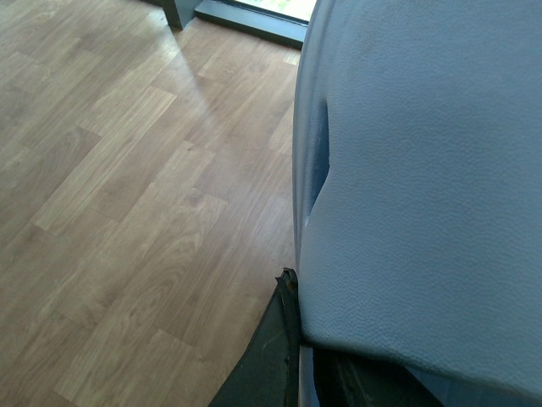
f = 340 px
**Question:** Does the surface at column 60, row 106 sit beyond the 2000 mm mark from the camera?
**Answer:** no

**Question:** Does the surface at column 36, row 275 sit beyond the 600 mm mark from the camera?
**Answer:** yes

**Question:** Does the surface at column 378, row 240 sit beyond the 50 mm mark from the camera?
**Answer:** yes

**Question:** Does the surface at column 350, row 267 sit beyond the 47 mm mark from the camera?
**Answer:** yes

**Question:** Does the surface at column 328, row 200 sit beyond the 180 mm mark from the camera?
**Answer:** no

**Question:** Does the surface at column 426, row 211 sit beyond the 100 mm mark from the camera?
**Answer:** no

